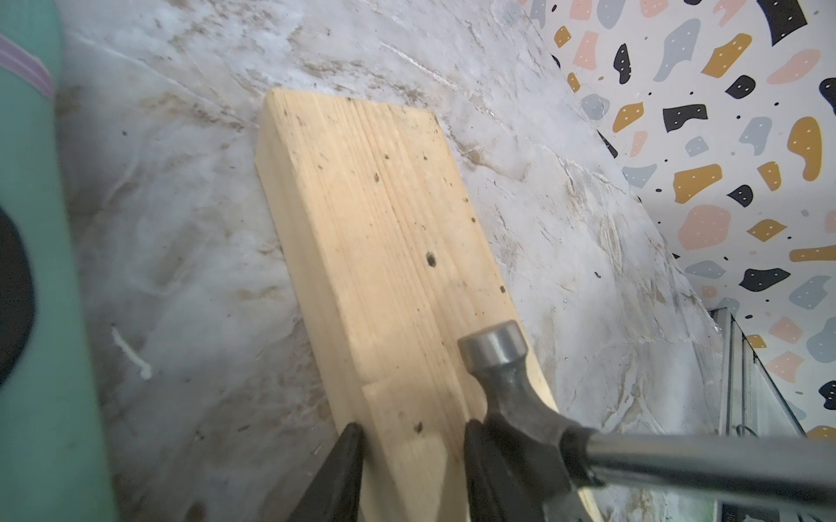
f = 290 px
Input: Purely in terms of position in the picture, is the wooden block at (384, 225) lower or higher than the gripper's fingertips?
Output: higher
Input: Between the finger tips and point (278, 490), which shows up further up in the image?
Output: the finger tips
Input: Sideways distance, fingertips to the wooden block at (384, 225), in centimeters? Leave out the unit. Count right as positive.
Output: -1.1
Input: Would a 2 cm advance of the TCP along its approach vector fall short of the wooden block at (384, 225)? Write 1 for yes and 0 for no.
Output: 1
